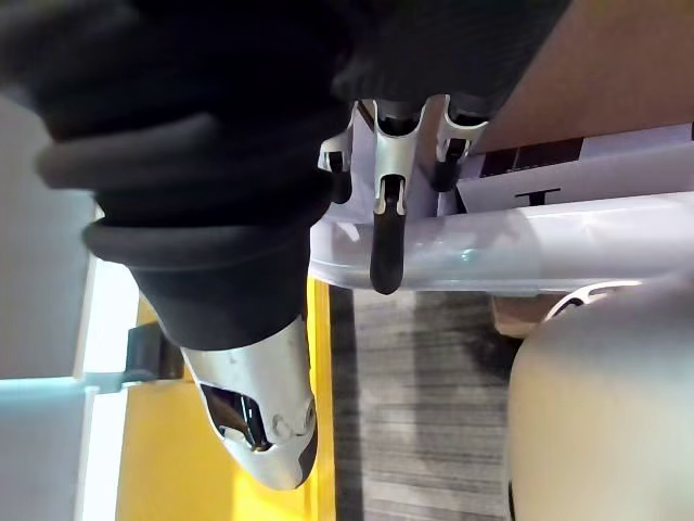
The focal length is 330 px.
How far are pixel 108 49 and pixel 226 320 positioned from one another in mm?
43

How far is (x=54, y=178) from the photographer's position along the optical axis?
0.05 meters

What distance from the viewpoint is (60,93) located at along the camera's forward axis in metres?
0.04

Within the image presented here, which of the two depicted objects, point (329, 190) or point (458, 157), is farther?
point (458, 157)

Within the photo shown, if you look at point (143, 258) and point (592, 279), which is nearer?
point (143, 258)

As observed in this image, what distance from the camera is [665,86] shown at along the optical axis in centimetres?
10.6

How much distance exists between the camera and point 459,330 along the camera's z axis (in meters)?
0.56

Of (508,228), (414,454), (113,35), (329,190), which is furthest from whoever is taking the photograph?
(414,454)

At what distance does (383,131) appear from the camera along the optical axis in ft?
0.36

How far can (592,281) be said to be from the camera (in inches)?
3.55

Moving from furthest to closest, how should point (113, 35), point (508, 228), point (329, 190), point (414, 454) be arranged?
1. point (414, 454)
2. point (508, 228)
3. point (329, 190)
4. point (113, 35)

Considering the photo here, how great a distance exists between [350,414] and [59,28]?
65.8 centimetres

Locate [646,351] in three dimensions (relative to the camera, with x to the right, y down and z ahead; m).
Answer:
(0.081, 0.020, 0.086)

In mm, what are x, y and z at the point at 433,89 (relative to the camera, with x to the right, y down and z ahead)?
(19, -37, 66)

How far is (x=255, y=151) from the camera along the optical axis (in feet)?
0.15

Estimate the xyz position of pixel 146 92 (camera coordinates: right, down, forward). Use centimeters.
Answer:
(-2.4, -2.2, 4.0)

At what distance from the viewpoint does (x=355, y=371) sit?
63.7 cm

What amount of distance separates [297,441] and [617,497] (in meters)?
0.08

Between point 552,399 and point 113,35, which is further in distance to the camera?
point 552,399

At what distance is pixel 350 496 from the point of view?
1.930ft

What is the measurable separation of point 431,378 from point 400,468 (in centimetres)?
16.0

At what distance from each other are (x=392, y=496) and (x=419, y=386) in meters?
0.19
